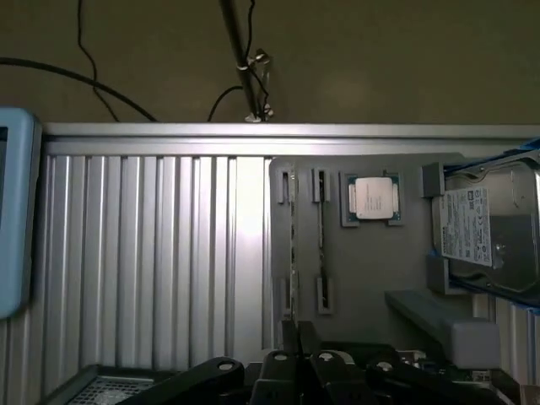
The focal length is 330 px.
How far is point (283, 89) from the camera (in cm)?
122.9
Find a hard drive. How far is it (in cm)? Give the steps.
Location: (486, 228)
Endpoints: (486, 161), (486, 291)
Span in pixels = 291 - 161 = 130 px
True span: about 10.1 cm
Depth = focal length * true span / span in pixels = 330 * 10.1 / 130 = 25.6 cm
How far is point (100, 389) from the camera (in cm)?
32.0
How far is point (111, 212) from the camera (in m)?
0.36
